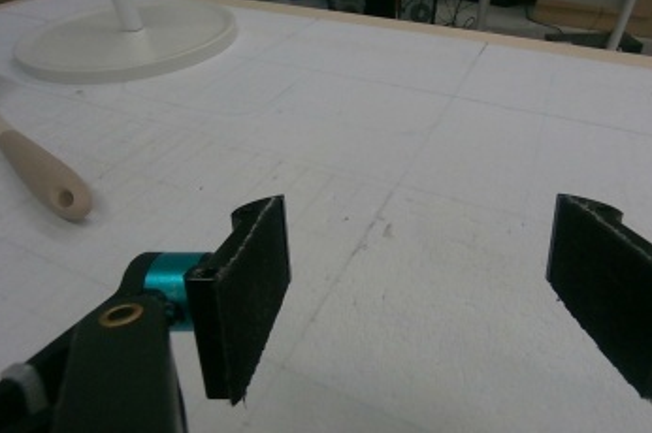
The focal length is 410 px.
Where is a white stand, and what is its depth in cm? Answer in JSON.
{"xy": [130, 42], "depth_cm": 40.1}
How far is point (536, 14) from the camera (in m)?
2.389
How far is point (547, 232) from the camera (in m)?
0.221
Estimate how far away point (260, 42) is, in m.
0.425
